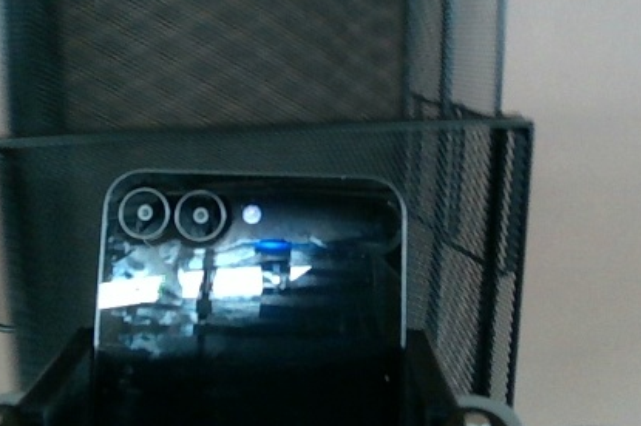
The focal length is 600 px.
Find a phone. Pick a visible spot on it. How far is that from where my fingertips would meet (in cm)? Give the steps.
Where the fingertips would meet: pixel (256, 354), depth ≈ 16.4 cm
Phone: pixel (249, 341), depth ≈ 13.4 cm
Forward = object depth - fingertip depth = 13.4 - 16.4 = -3.0 cm
Right of the fingertips ≈ 0.0 cm
Down from the fingertips ≈ -1.4 cm
Total distance = √(forward² + right² + down²) = √((-3.0)² + 0.0² + (-1.4)²) = 3.3 cm
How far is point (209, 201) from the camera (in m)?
0.14
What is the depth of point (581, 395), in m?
0.53
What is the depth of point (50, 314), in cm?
30.0
